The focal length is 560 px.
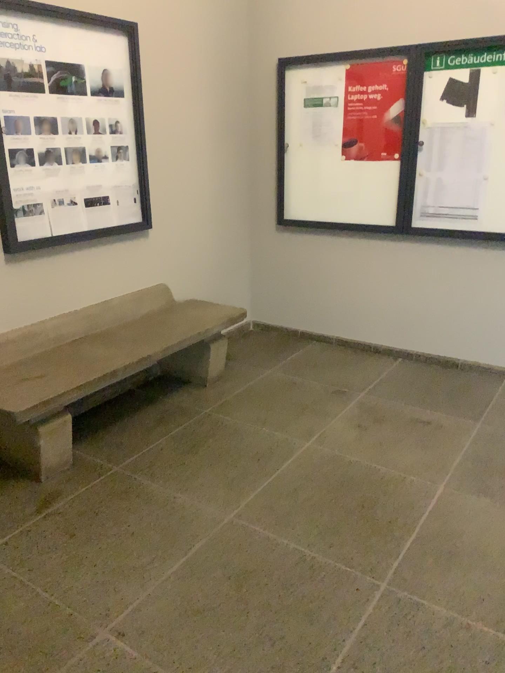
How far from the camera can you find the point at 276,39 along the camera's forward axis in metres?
3.86

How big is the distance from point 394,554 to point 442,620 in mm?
306

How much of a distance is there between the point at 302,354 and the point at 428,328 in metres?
0.89

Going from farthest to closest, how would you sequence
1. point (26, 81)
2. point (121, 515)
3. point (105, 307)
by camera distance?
point (105, 307)
point (26, 81)
point (121, 515)

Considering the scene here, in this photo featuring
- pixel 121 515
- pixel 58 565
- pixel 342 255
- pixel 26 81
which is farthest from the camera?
pixel 342 255

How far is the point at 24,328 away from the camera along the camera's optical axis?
2.87 m

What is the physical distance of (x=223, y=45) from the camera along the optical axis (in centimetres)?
382

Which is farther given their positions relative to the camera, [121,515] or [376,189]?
[376,189]

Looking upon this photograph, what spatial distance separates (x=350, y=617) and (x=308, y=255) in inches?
109

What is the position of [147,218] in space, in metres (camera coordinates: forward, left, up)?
(3.39, 0.63, 0.67)

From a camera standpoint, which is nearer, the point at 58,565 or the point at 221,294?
the point at 58,565

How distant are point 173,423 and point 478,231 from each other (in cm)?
217

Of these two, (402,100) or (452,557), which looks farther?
(402,100)

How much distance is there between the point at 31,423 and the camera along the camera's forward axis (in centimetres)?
239

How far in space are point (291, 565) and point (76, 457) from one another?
127 centimetres

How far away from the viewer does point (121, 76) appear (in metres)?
3.09

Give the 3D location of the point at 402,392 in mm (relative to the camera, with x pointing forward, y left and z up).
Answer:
(3426, -927, -385)

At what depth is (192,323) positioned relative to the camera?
338 centimetres

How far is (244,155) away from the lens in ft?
13.6

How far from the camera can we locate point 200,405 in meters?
3.30

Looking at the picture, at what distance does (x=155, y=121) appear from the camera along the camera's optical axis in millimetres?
3330

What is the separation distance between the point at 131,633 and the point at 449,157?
3046 millimetres

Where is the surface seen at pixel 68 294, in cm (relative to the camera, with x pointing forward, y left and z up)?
(309, 101, 19)
